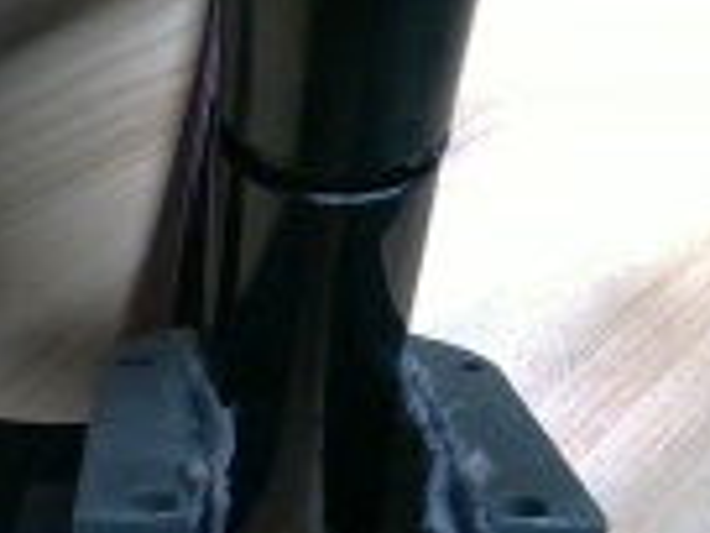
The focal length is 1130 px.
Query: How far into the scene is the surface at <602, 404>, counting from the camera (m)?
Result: 0.172 m
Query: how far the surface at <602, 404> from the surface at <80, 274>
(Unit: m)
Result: 0.082 m
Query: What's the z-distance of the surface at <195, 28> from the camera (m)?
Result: 0.240 m
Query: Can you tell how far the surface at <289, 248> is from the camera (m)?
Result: 0.081 m
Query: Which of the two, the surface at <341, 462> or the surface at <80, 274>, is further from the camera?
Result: The surface at <80, 274>
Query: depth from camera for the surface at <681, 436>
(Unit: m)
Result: 0.169 m
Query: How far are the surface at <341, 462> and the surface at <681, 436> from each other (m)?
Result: 0.091 m
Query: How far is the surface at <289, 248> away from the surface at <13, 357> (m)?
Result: 0.094 m
